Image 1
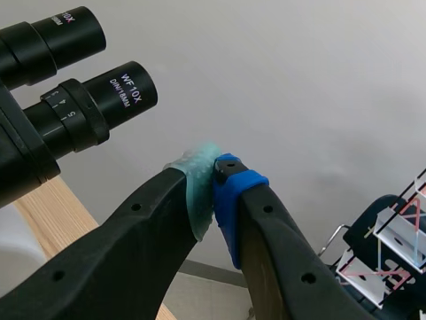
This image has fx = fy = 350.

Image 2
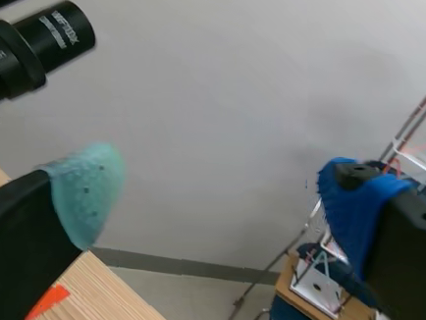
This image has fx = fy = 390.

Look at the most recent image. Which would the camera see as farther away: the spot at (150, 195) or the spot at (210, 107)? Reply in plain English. Of the spot at (150, 195) and the spot at (210, 107), the camera is farther from the spot at (150, 195).
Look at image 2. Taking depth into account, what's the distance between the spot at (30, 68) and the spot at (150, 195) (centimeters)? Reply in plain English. The distance from the spot at (30, 68) to the spot at (150, 195) is 113.9cm.
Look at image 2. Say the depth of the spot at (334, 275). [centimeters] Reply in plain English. The distance between the lens and the spot at (334, 275) is 116.3cm.
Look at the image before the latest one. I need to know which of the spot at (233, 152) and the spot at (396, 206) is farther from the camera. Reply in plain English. When the spot at (233, 152) and the spot at (396, 206) are compared by camera distance, the farther is the spot at (233, 152).
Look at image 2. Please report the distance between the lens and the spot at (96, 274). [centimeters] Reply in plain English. The camera depth at the spot at (96, 274) is 52.2cm.
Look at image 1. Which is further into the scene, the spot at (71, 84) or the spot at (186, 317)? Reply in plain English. Of the two, the spot at (71, 84) and the spot at (186, 317), the farther is the spot at (186, 317).
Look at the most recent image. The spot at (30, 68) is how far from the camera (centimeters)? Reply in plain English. Looking through the camera, the spot at (30, 68) is about 18.3cm away.
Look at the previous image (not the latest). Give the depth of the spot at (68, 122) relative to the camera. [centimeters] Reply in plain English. The depth of the spot at (68, 122) is 16.9cm.
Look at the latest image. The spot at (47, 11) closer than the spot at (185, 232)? yep
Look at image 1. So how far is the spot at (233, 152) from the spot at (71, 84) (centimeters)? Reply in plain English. A straight line from the spot at (233, 152) to the spot at (71, 84) would be 99.6cm long.
